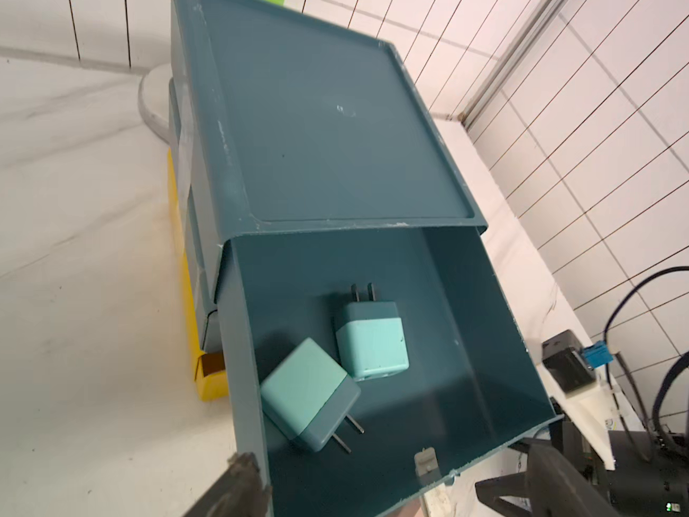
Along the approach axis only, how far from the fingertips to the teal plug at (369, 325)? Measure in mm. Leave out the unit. 123
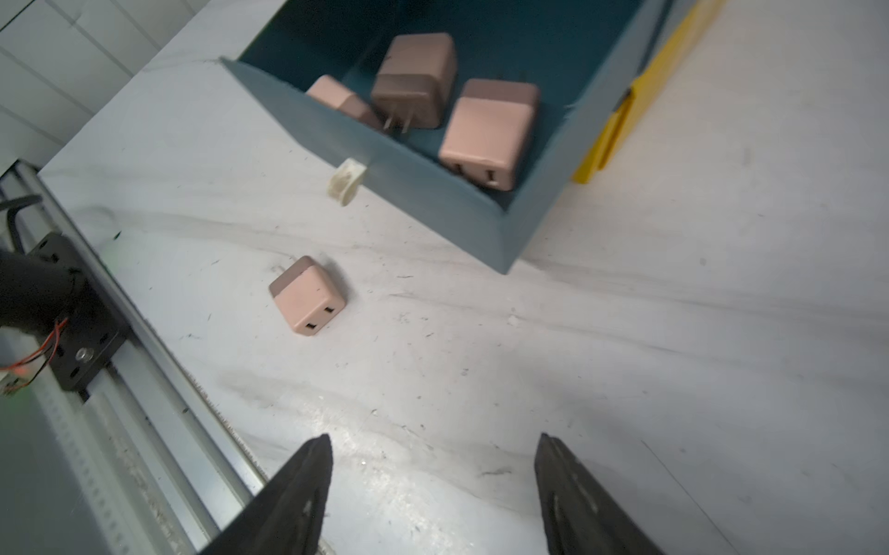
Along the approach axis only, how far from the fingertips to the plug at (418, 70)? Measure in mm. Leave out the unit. 144
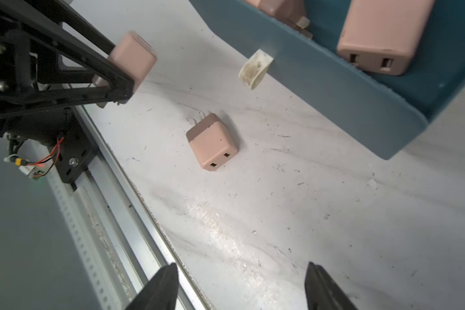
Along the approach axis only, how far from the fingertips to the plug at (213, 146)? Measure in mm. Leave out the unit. 144
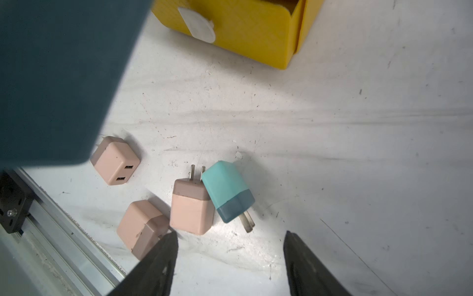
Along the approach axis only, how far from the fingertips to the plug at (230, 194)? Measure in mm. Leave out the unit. 45
